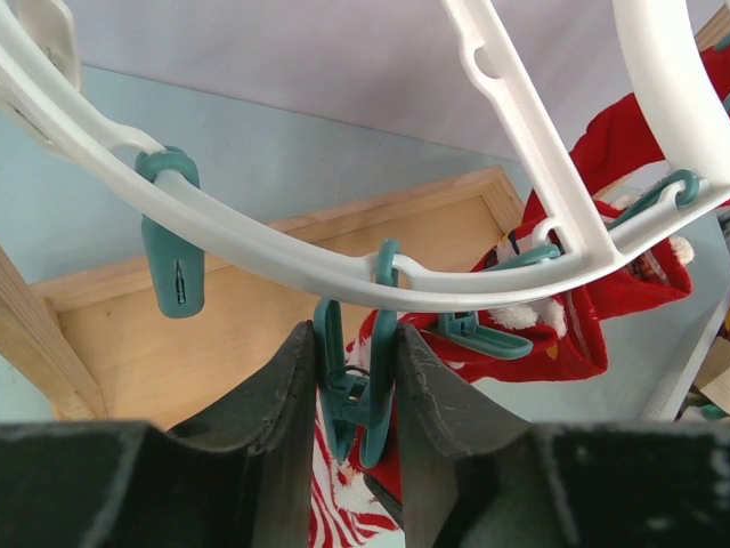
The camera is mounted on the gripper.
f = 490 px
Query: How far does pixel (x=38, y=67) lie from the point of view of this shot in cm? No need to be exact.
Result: Depth: 9 cm.
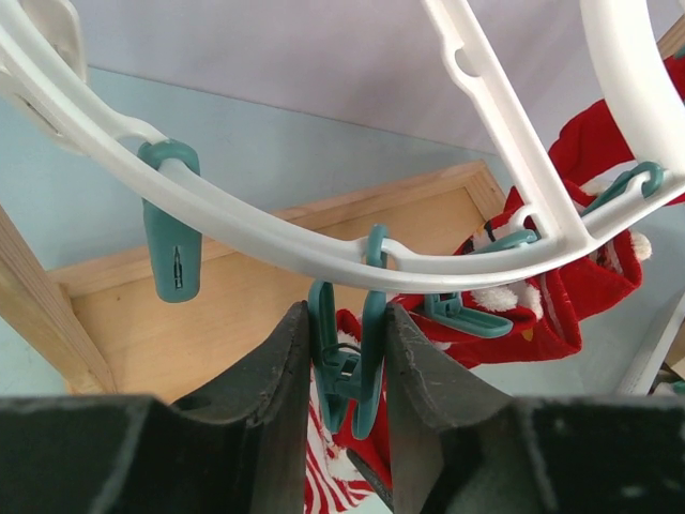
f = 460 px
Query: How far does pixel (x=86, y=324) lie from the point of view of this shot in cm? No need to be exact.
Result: Depth: 48 cm.
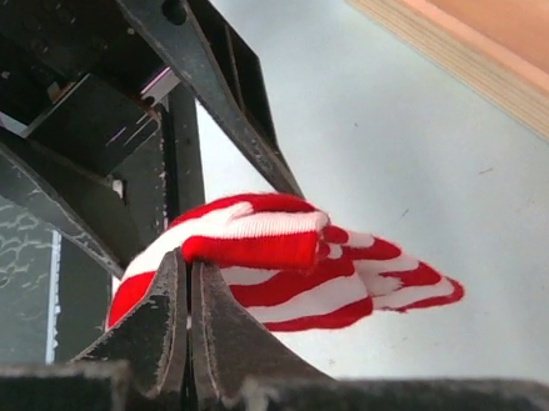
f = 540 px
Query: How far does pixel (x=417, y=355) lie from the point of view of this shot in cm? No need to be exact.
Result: Depth: 41 cm.
